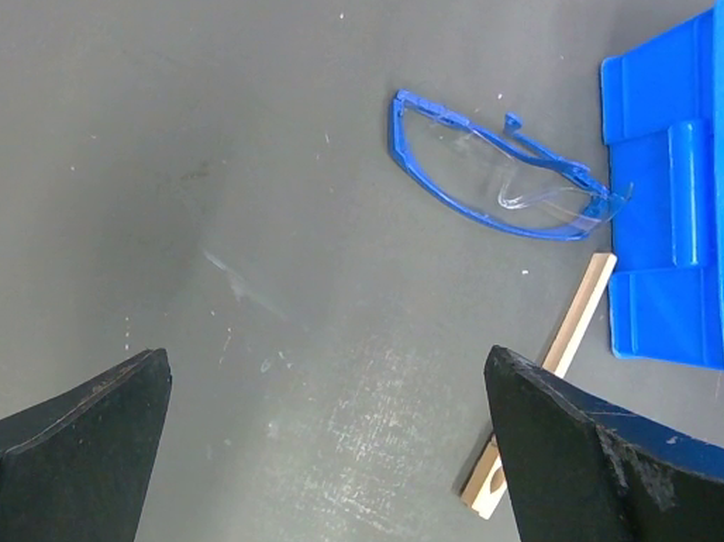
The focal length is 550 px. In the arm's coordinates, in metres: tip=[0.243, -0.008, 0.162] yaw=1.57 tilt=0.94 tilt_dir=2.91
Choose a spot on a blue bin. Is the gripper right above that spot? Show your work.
Blue bin: pixel (688, 280)
Going straight down, the gripper lands at: (248, 337)
Gap right in the image ≈ 0.225 m
Gap up in the image ≈ 0.028 m
Image right, in the arm's axes = (cos(yaw), sin(yaw)) = (cos(1.57), sin(1.57)) = (0.001, 1.000)
Image up, in the arm's axes = (-sin(yaw), cos(yaw)) = (-1.000, 0.001)
Move = gap right × image right + gap up × image up = 0.225 × (0.001, 1.000) + 0.028 × (-1.000, 0.001) = (-0.028, 0.225) m
New position = tip + move = (0.243, -0.008) + (-0.028, 0.225) = (0.215, 0.217) m
Length of the move = √((-0.028)² + 0.225²) = 0.227 m
Lined up (within 0.02 m)? 0.227 ≥ 0.02, so no
